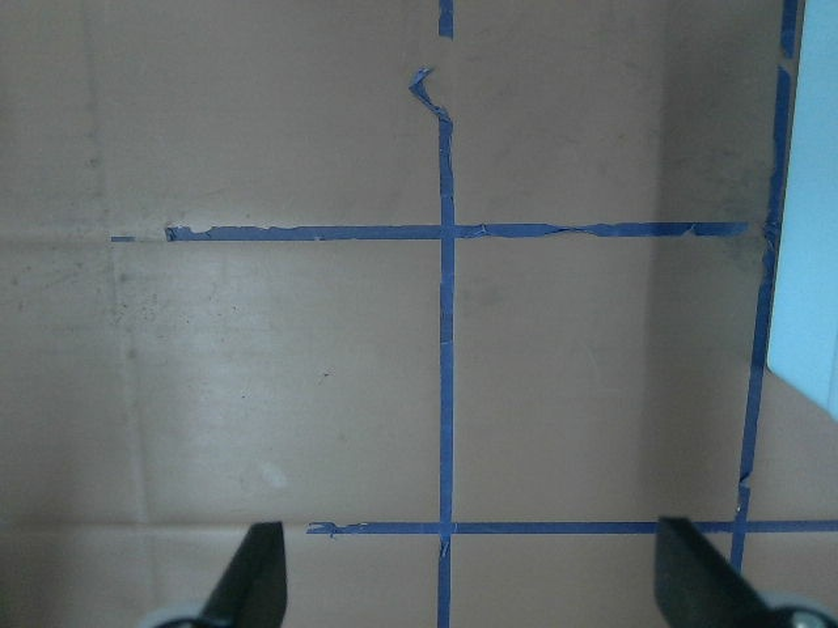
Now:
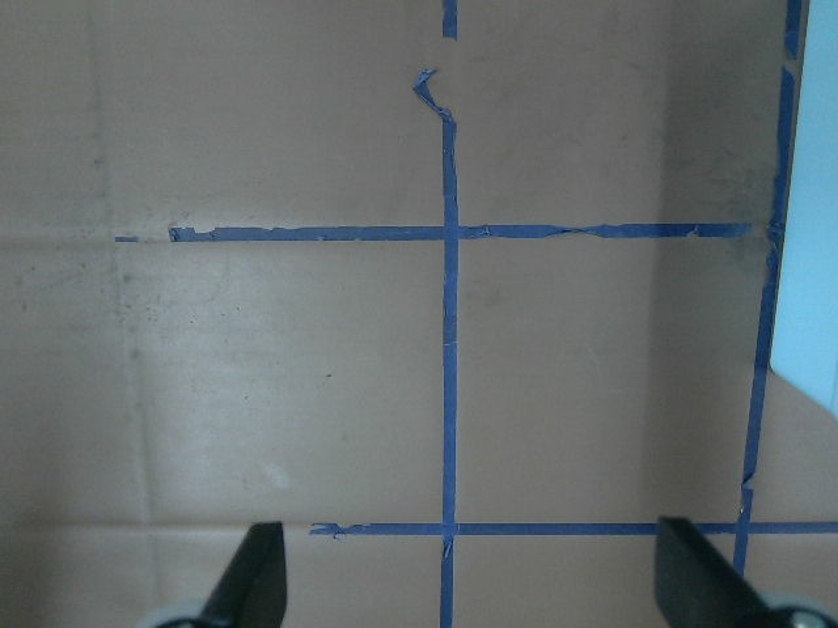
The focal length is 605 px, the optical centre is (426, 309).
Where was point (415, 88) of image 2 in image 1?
[411, 87]
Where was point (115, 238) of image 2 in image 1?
[112, 238]
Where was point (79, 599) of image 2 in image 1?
[76, 599]
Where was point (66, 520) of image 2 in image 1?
[63, 520]
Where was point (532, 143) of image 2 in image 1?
[528, 142]
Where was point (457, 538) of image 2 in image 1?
[454, 537]
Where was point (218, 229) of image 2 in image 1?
[214, 229]
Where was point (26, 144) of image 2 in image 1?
[22, 144]
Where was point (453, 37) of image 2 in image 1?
[450, 36]
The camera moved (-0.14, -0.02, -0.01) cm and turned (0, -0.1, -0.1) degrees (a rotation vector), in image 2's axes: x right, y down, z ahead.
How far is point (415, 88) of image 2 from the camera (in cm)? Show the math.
Match in image 1: (411, 87)
Lens distortion: small
Corrected for the turn = (411, 87) rotated by (0, 0.1, 0.1) degrees = (412, 87)
Disparity in x = 412 − 415 = -3 px, too small to triangulate
Depth ≈ 42.8 cm
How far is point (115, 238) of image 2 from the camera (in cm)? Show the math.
Match in image 1: (112, 238)
Lens distortion: small
Corrected for the turn = (112, 238) rotated by (0, 0.1, 0.1) degrees = (113, 238)
Disparity in x = 113 − 115 = -2 px, too small to triangulate
Depth ≈ 45.2 cm
